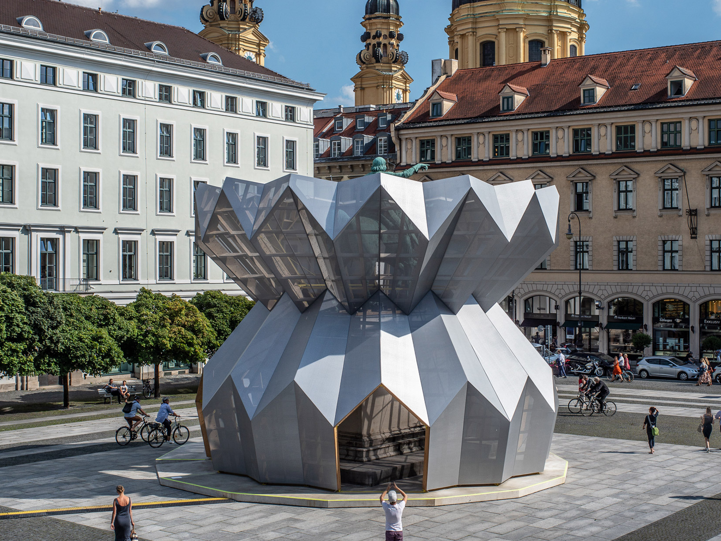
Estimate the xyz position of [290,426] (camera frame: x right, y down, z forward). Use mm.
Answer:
(-1733, 3864, 22582)

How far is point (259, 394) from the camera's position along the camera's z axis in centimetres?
2312

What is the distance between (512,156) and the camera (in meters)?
70.8

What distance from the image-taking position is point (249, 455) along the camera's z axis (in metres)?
23.7

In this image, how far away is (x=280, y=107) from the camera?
229ft

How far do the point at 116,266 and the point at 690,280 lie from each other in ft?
129

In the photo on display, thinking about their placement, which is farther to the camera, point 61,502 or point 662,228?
point 662,228

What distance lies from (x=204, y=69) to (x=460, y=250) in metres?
45.9

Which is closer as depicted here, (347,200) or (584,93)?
(347,200)

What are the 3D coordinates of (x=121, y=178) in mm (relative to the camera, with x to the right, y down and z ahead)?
(-15659, -5998, 60082)

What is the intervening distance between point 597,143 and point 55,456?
161ft

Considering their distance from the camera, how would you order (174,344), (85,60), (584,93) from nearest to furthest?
(174,344)
(85,60)
(584,93)

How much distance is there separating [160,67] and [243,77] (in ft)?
22.7

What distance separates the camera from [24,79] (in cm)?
5544

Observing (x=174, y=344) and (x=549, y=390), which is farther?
(x=174, y=344)

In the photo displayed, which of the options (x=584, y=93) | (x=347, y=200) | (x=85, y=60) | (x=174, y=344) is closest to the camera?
(x=347, y=200)

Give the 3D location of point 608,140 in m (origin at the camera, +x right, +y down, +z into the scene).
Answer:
(18.33, -9.62, 66.77)

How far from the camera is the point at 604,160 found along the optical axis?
66.8m

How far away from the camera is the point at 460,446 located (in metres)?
22.4

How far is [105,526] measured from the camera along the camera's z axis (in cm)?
2036

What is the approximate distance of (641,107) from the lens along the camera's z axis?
6516cm

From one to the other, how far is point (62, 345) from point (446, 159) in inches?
1611

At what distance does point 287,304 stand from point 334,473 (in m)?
5.30
